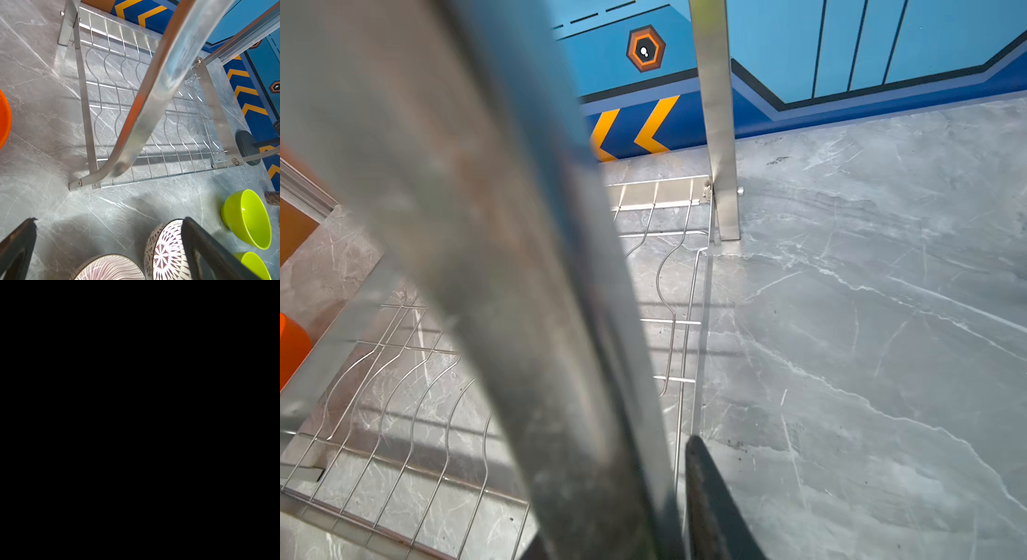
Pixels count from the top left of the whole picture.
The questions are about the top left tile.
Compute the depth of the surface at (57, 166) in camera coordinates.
About 21.7 centimetres
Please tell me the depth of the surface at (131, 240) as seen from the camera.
About 25.9 centimetres
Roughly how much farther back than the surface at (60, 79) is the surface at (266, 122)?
About 45.5 centimetres
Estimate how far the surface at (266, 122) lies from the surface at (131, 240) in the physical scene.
About 70.8 centimetres
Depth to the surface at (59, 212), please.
About 20.3 centimetres
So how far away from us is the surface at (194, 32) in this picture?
About 7.0 centimetres
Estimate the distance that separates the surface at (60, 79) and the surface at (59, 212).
About 21.1 centimetres
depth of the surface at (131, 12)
About 46.2 centimetres
